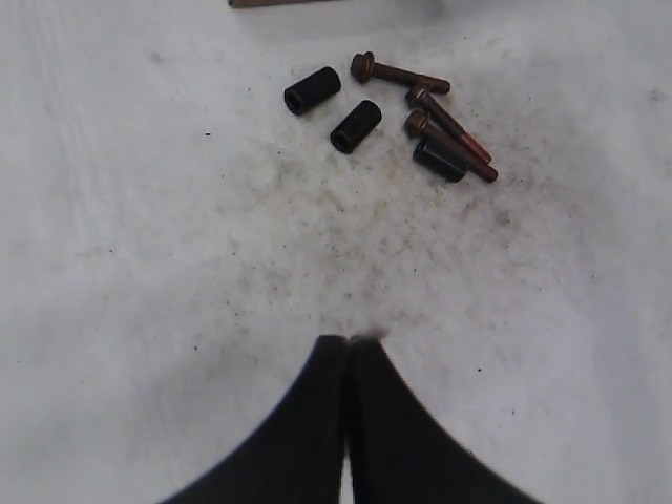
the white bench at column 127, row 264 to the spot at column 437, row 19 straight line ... 28.8 centimeters
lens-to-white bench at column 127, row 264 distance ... 26.4 centimeters
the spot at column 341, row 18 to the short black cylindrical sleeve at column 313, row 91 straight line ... 8.2 centimeters
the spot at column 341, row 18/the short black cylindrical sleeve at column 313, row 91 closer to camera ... the short black cylindrical sleeve at column 313, row 91
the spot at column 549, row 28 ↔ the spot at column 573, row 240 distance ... 19.1 centimeters
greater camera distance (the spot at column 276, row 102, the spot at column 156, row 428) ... the spot at column 276, row 102
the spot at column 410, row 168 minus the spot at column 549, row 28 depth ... -9.7 centimeters
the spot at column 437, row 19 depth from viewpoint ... 39.8 centimeters
